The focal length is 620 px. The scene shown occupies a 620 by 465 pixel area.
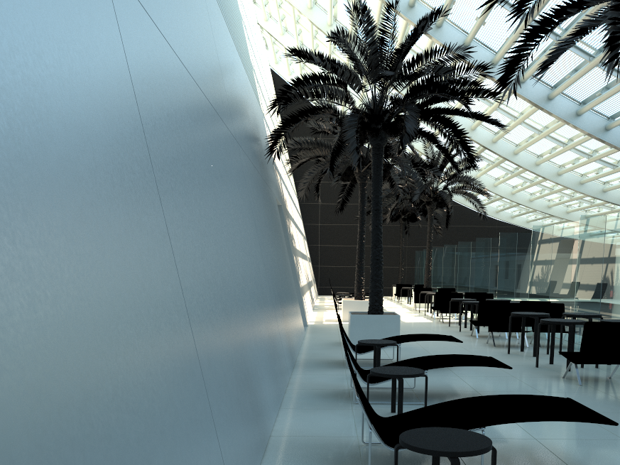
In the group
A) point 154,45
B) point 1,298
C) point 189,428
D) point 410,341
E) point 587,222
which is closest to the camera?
point 1,298

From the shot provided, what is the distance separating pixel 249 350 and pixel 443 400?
2855 mm

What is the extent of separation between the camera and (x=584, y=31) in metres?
8.83

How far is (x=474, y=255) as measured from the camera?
75.1ft

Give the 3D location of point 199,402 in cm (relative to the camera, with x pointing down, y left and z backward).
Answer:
(91, 60, -325)

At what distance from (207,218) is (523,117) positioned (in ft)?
60.2

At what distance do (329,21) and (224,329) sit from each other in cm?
2221

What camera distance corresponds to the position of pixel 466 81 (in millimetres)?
13465

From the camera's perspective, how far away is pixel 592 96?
18255 mm

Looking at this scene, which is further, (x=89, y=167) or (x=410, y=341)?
(x=410, y=341)

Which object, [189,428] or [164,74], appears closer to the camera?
[189,428]

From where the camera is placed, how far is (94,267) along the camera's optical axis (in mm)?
2279

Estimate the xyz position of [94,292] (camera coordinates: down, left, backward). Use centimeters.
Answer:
(21, 76, -221)

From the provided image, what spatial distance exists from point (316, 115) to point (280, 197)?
491 centimetres

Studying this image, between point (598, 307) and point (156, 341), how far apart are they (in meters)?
11.3

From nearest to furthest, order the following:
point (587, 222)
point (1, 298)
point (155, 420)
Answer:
point (1, 298) → point (155, 420) → point (587, 222)

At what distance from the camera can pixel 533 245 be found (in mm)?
15009

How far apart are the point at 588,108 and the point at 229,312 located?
53.0 ft

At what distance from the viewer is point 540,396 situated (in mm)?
5125

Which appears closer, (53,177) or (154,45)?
(53,177)

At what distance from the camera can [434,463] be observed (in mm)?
3847

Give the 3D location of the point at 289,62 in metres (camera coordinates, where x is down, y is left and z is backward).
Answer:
(-9.04, 1.09, -36.22)

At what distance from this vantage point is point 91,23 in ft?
10.1
